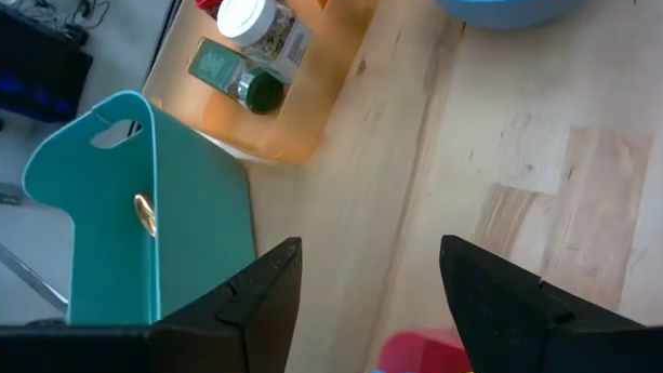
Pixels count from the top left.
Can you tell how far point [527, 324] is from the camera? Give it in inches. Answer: Approximately 2.5in.
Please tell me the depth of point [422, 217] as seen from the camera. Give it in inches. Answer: It's 10.4in away.
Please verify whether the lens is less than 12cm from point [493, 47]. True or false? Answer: False
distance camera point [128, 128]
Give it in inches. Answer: I'd estimate 13.1in.
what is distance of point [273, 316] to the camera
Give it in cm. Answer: Approximately 7.5cm.
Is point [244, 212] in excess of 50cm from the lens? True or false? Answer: False
